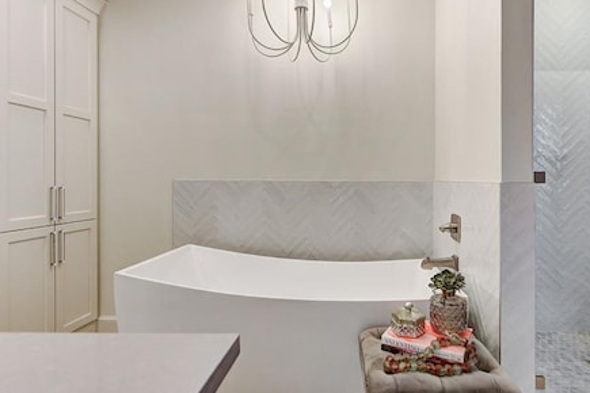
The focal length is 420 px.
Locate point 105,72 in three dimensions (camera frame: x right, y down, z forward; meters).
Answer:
(-1.33, -0.88, 3.07)

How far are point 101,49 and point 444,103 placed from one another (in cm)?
242

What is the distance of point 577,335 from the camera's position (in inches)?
79.8

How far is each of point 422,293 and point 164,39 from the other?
248 cm

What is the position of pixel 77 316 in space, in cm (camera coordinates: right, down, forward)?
(-141, 79, 284)

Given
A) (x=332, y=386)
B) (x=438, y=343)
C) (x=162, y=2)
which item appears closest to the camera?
(x=438, y=343)

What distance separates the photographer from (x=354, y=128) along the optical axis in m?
2.91

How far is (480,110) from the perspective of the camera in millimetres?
1920

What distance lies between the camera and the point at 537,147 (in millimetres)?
2059

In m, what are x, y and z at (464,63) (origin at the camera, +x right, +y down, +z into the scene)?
(0.92, -0.72, 2.18)

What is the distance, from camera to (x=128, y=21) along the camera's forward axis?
3.07 metres

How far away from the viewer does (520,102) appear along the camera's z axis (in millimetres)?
1662

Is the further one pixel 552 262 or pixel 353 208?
pixel 353 208

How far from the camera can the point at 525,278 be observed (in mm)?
1646

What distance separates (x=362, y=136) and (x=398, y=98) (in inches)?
14.3

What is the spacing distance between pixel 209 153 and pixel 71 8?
1.23 meters

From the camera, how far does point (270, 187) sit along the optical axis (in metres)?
2.96

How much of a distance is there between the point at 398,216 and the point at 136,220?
73.6 inches

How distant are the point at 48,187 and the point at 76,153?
0.35 metres

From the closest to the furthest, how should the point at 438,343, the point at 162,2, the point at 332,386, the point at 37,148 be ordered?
1. the point at 438,343
2. the point at 332,386
3. the point at 37,148
4. the point at 162,2

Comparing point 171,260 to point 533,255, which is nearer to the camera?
point 533,255

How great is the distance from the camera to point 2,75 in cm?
226

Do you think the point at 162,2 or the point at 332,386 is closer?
the point at 332,386
